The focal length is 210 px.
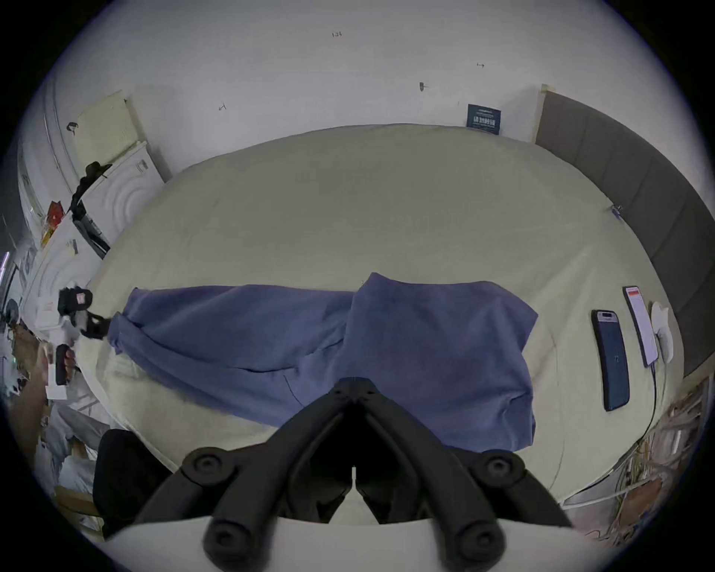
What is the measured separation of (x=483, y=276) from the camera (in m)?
0.237

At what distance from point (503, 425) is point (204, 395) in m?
0.286

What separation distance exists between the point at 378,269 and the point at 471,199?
0.238 metres

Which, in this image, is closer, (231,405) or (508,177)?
(231,405)

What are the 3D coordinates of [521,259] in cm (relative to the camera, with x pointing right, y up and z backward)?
(23.5, 3.9, -24.3)

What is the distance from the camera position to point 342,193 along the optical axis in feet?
1.216

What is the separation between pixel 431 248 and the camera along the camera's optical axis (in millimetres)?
270

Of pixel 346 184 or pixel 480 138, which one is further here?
pixel 480 138

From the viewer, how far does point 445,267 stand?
25.0cm

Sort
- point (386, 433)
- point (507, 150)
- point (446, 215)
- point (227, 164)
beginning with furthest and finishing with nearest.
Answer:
point (227, 164) → point (507, 150) → point (446, 215) → point (386, 433)

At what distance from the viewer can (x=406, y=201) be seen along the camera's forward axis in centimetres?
33.6

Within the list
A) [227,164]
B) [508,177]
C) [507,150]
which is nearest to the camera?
[508,177]

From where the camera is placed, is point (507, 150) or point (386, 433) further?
point (507, 150)

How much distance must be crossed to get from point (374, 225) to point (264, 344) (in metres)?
0.222

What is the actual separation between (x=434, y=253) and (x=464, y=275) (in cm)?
4.9

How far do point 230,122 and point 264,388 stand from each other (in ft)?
4.145

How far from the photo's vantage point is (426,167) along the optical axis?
0.415 meters

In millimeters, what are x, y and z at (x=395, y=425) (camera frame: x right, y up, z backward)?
(13, -49, -63)

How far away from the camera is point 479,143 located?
526 millimetres

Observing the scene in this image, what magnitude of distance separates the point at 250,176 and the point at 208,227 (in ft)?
0.752

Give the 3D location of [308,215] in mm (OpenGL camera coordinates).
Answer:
(-84, 120, -341)

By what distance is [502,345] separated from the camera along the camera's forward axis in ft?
0.476

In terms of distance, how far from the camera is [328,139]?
64.1 centimetres
